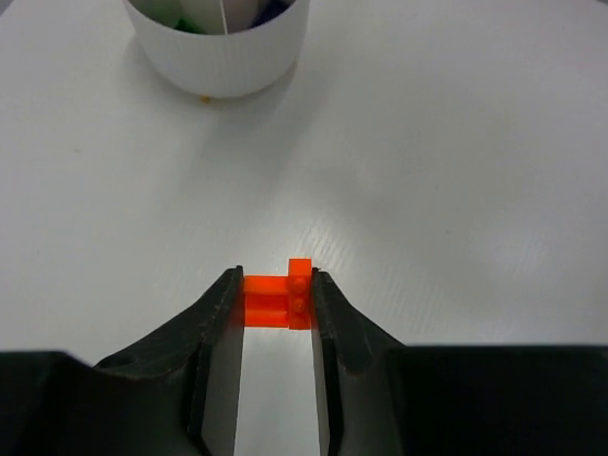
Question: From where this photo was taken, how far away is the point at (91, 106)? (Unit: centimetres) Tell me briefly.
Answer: Roughly 37.2 centimeters.

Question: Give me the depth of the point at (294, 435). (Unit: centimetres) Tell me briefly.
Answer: 30.5 centimeters, roughly.

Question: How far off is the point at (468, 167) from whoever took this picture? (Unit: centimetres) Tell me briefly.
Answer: Close to 38.1 centimeters.

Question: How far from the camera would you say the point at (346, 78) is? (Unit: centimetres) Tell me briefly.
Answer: It's 40.0 centimeters away.

